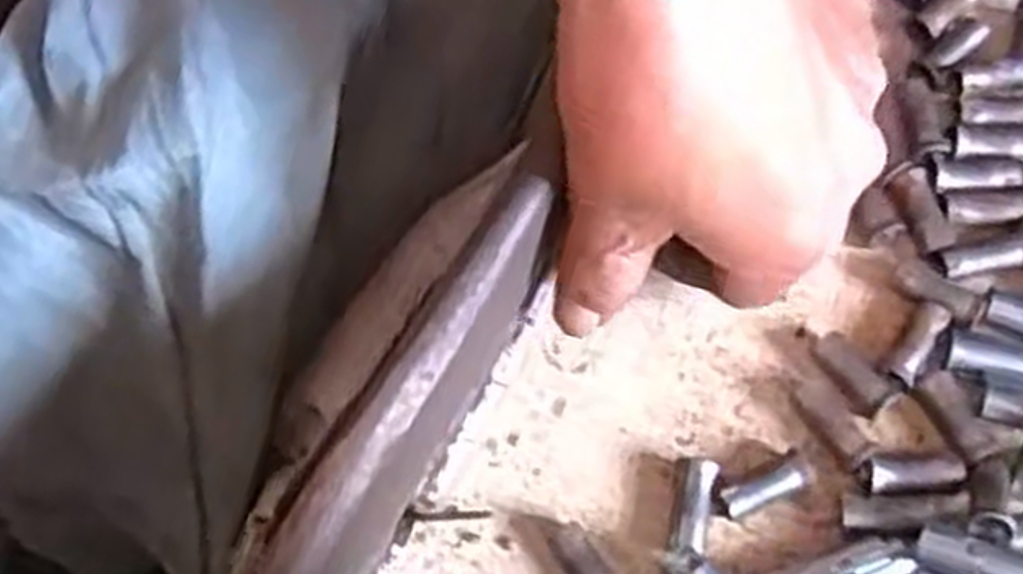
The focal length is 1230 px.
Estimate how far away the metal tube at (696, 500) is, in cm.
32.4
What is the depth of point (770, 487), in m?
0.32
